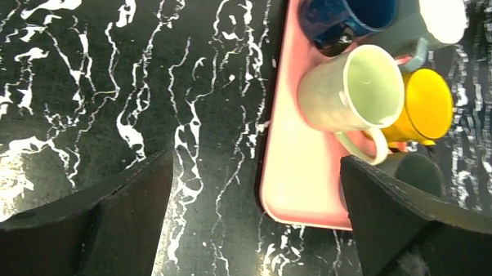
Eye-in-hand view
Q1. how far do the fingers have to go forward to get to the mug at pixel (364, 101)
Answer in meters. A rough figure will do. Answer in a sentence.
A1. The approach-axis offset between the TCP and the mug at pixel (364, 101) is 0.17 meters.

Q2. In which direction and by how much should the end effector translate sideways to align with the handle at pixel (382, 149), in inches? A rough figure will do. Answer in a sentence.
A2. With respect to the gripper tips, the lateral displacement of the handle at pixel (382, 149) is 5 inches right.

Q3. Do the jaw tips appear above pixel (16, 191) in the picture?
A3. Yes.

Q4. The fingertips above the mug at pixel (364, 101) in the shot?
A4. No.

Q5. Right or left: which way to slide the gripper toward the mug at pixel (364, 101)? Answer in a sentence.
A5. Horizontally, the mug at pixel (364, 101) is offset from the gripper to the right.

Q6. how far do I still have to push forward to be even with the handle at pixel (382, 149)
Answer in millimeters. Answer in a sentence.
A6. Along where the gripper points, the separation between its tips and the handle at pixel (382, 149) is 113 millimeters.

